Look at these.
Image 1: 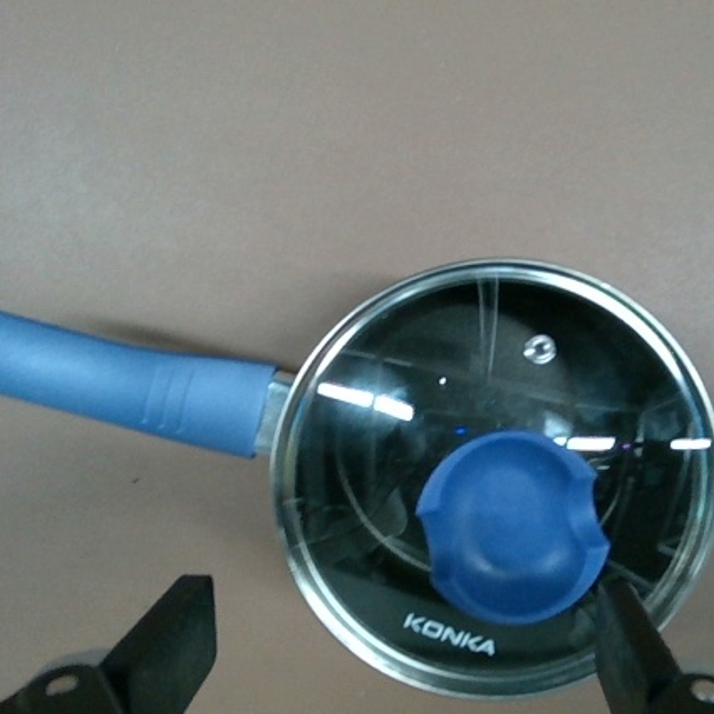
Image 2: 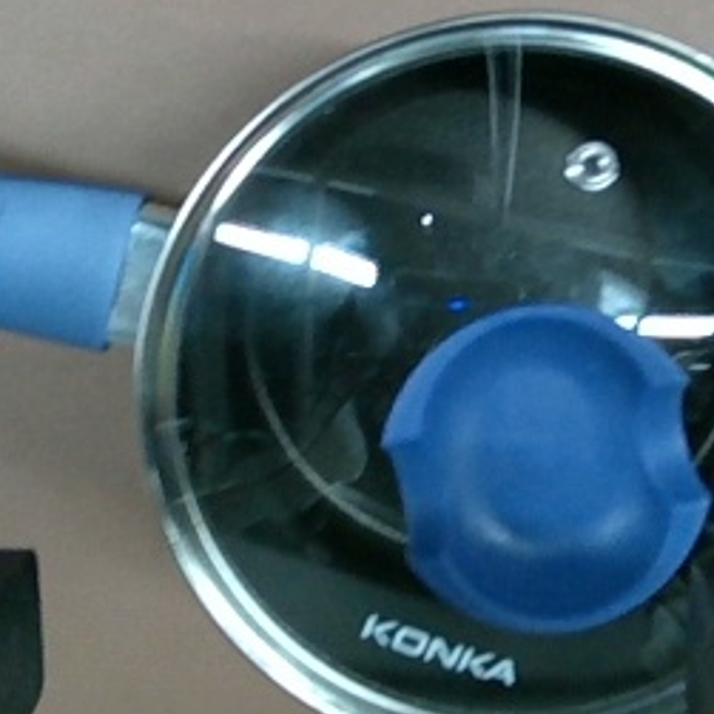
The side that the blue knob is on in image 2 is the right.
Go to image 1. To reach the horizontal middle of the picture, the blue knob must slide left.
